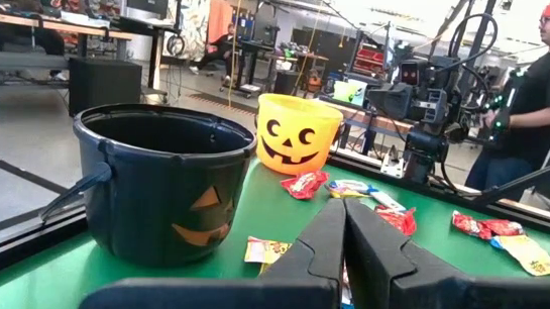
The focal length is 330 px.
how far do the fingers have to go forward to get to the black bucket seen at column 167, row 155
A rough figure will do.
154 mm forward.

so is the black bucket seen at column 167, row 155 left of the tool tip or what
yes

